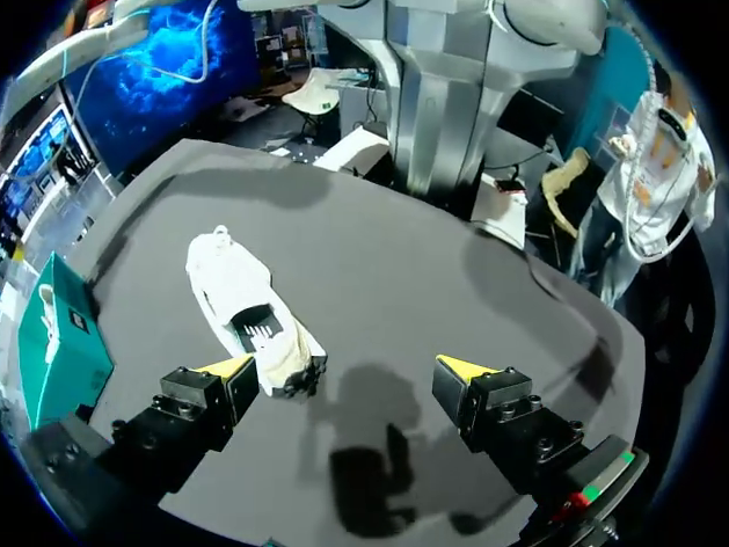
Input: Which is further into the scene, the point at (257, 114) or the point at (265, 405)?
[A] the point at (257, 114) [B] the point at (265, 405)
Output: [A]
Input: Depth estimate for the point at (234, 407), please.
[A] 82 millimetres [B] 41 millimetres [C] 58 millimetres
Output: [A]
Input: is the point at (421, 221) nearer to camera compared to the point at (412, 450)
[A] No [B] Yes
Output: [A]
Input: I'd like the distance from the camera to the point at (202, 108).
[A] 631 millimetres [B] 1012 millimetres [C] 393 millimetres [D] 1625 millimetres
Output: [D]
Input: Could you tell me how far apart the point at (257, 114) and the point at (234, 407) really are?
[A] 2146 millimetres [B] 5541 millimetres [C] 3448 millimetres
Output: [C]
